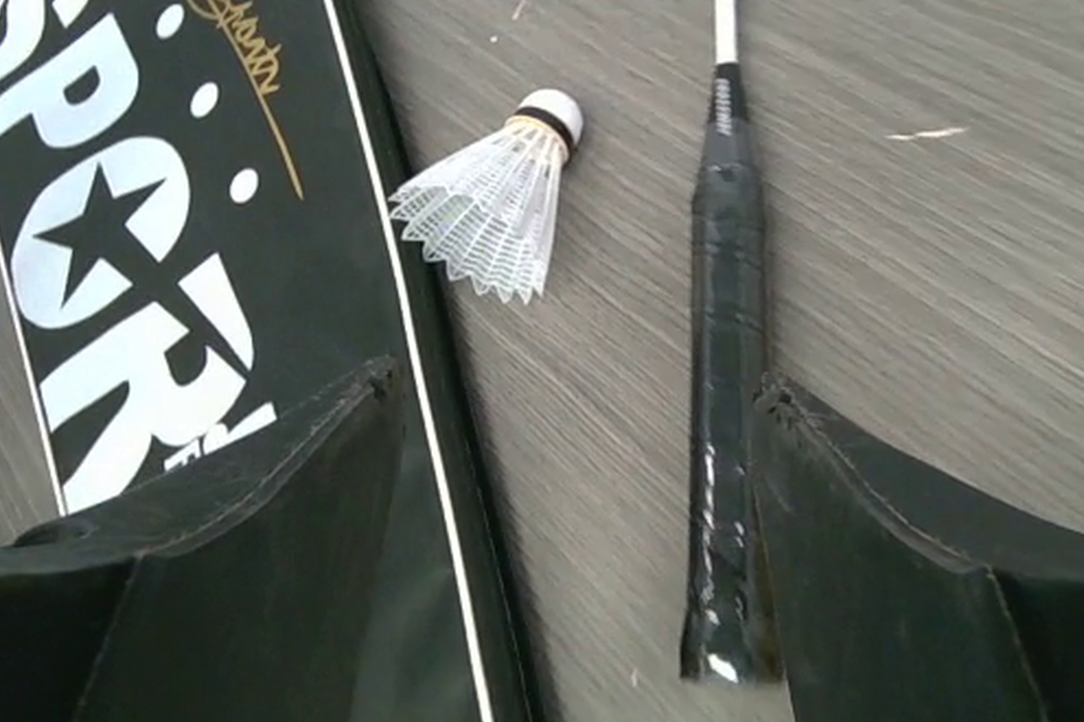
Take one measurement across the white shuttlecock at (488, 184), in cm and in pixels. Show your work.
Actual size ≈ 4.7 cm
Edge pixels: (427, 169), (556, 202)
Size in the image = √((556 − 427)² + (202 − 169)²) = 133 px
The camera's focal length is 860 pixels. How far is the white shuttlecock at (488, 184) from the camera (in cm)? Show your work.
Distance from the camera = focal length × actual size / size in the image = 860 × 4.7 / 133 = 30.4 cm
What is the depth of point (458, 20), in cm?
39.2
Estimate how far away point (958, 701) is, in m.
0.067
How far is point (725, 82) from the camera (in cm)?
30.9
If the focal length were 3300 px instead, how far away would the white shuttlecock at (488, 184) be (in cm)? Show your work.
Distance from the camera = focal length × actual size / size in the image = 3300 × 4.7 / 133 = 116.6 cm
